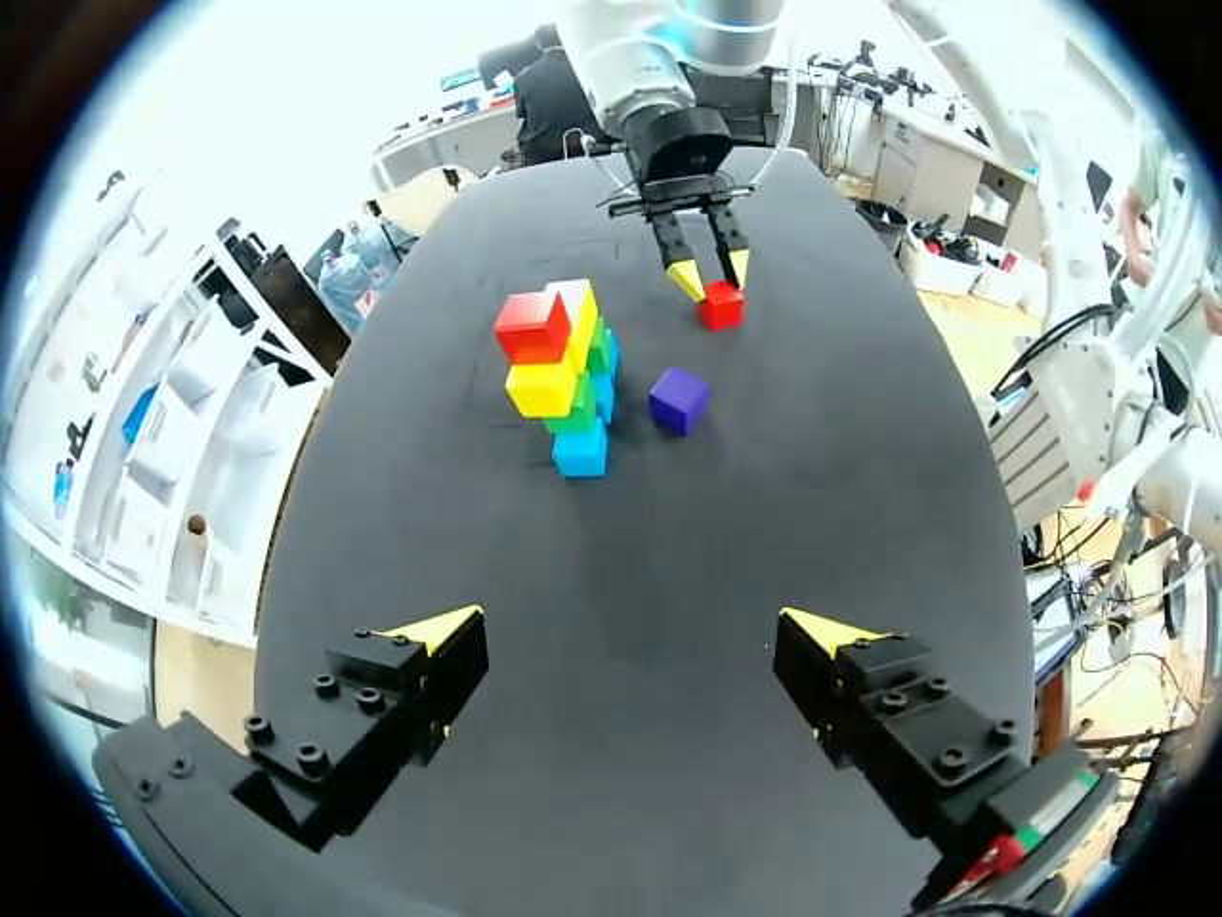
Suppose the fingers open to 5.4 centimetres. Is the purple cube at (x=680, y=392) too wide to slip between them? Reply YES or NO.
NO

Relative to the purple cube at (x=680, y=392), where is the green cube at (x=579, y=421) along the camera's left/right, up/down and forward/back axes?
left 6.6 centimetres / down 2.2 centimetres / back 1.9 centimetres

